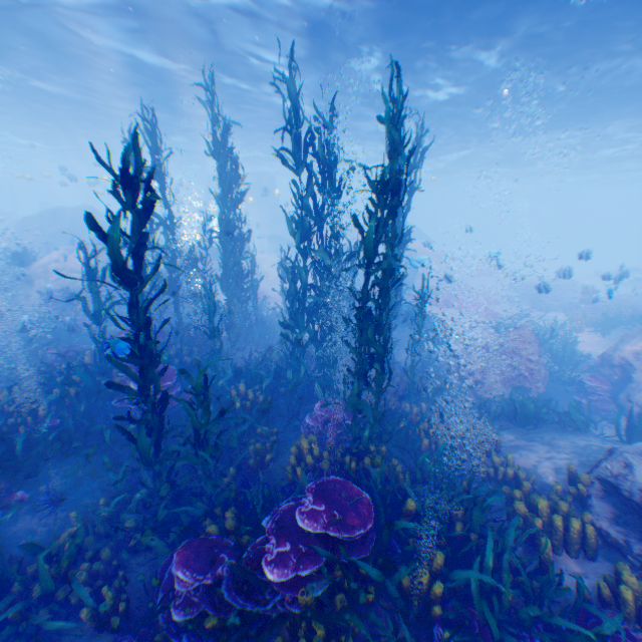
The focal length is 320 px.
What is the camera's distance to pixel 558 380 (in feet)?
40.2

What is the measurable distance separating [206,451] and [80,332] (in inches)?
457

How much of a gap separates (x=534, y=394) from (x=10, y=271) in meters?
24.7

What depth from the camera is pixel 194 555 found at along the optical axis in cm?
451

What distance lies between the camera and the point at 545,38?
503 inches

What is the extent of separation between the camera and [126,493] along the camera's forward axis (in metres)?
5.80

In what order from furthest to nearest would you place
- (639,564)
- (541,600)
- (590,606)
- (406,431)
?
(406,431), (639,564), (541,600), (590,606)

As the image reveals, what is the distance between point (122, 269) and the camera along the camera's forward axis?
4.03 meters

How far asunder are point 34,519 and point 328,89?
2191 cm

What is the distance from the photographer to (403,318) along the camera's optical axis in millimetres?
15492

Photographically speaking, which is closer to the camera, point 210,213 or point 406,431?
point 406,431

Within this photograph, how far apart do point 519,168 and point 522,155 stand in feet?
23.9

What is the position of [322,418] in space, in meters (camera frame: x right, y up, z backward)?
(0.04, -2.37, -7.78)

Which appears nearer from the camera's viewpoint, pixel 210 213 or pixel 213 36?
pixel 213 36

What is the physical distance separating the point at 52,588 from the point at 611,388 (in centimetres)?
1663

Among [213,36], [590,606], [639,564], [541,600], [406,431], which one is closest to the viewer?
[590,606]

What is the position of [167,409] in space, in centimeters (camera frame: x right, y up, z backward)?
(-381, -220, -795)

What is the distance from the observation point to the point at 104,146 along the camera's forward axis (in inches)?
1458

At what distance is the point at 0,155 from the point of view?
46.5 m

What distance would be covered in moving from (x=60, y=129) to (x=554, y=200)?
89797mm

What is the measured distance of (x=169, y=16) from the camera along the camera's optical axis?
1243 centimetres

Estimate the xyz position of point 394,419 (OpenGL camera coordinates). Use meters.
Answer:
(1.76, -2.36, -7.66)

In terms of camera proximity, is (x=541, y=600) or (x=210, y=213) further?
(x=210, y=213)
